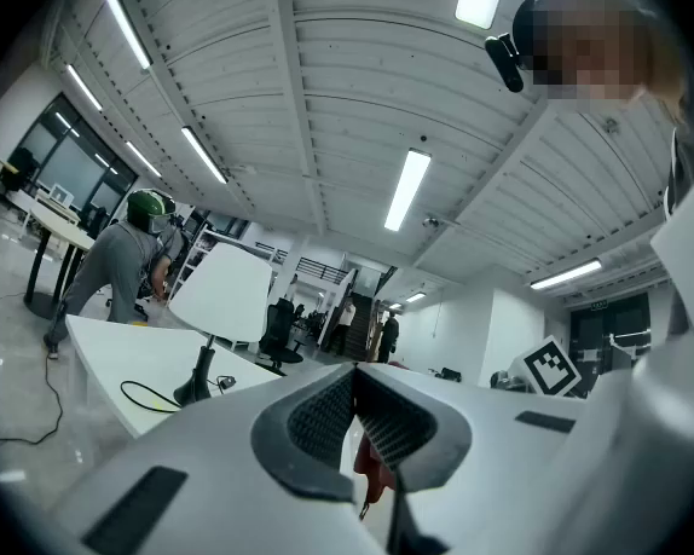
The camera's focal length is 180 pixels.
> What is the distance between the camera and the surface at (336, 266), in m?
Looks like 4.978 metres.
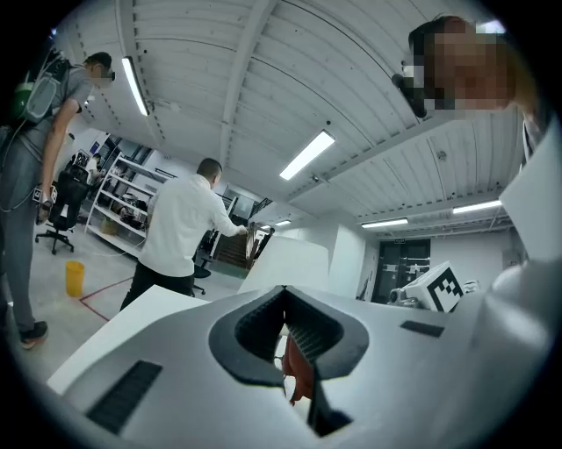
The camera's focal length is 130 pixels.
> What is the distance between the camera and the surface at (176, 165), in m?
Looks like 5.037 metres.
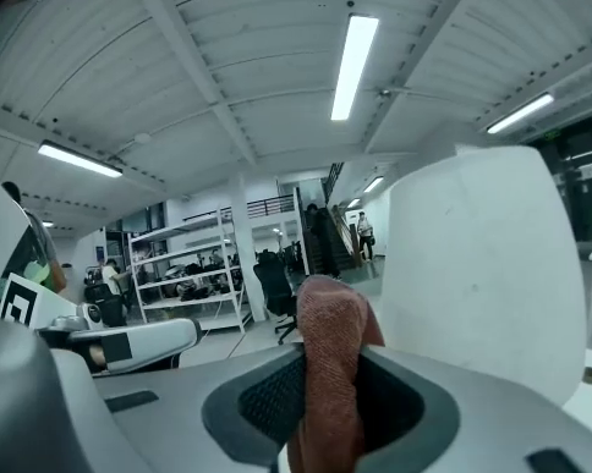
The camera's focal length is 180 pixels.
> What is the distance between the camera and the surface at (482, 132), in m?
Looks like 2.085 metres.
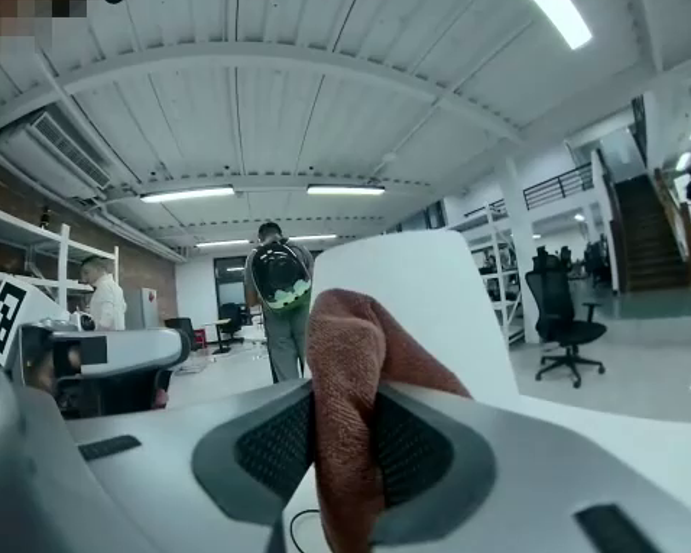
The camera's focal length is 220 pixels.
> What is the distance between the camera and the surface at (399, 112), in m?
Looks like 2.031 metres.
